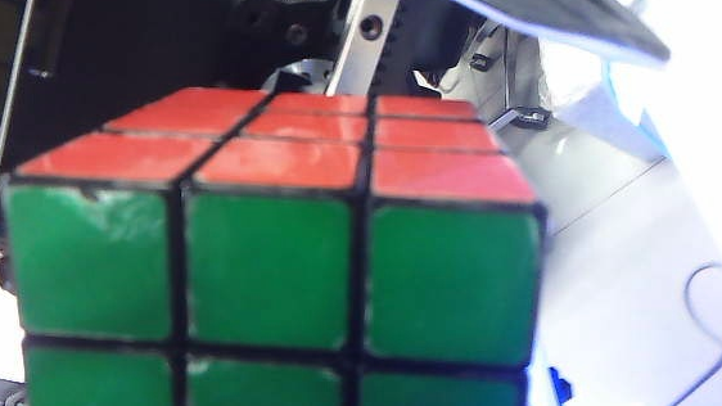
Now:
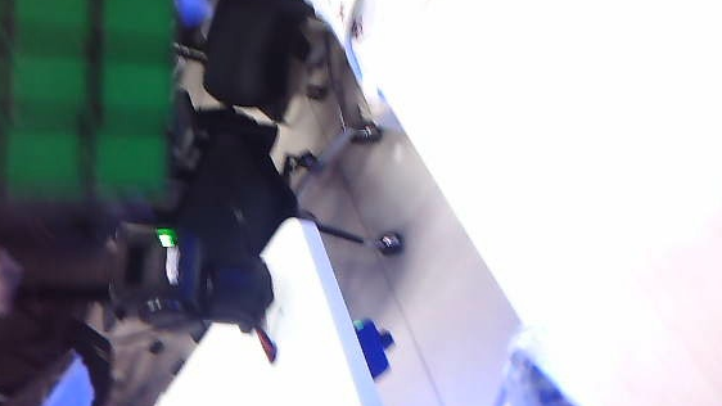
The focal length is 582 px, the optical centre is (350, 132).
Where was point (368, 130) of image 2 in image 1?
[534, 115]
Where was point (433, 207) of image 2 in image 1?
[595, 217]
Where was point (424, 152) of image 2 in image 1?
[715, 223]
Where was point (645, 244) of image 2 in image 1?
out of view
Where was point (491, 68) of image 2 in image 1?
out of view
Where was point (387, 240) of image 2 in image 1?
hidden
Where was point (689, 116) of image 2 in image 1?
out of view
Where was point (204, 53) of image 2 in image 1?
hidden
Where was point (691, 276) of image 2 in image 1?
out of view
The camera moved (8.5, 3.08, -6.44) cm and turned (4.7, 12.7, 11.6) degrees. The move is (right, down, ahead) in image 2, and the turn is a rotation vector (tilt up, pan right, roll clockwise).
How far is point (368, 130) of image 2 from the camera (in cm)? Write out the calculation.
Same point in image 1: (534, 115)
Lens distortion: small
Without the rotation = (534, 115) rotated by (-4.7, -12.7, -11.6) degrees = (398, 140)
Disparity in x = 398 - 368 = 30 px
Pixels from centre = 398 - 350 = 48 px
Depth = (focal length * move right - pixels from centre * move ahead) / disparity = (582 * 8.5 - 48 * (-6.44)) / 30 = (4947 - (-309.12)) / 30 = 5256.12 / 30 = 175.2 cm
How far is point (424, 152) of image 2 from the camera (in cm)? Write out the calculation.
Same point in image 1: (715, 223)
Lens distortion: small
Without the rotation = (715, 223) rotated by (-4.7, -12.7, -11.6) degrees = (572, 204)
Disparity in x = 572 - 424 = 148 px
Pixels from centre = 572 - 350 = 222 px
Depth = (focal length * move right - pixels from centre * move ahead) / disparity = (582 * 8.5 - 222 * (-6.44)) / 148 = (4947 - (-1429.68)) / 148 = 6376.68 / 148 = 43.1 cm
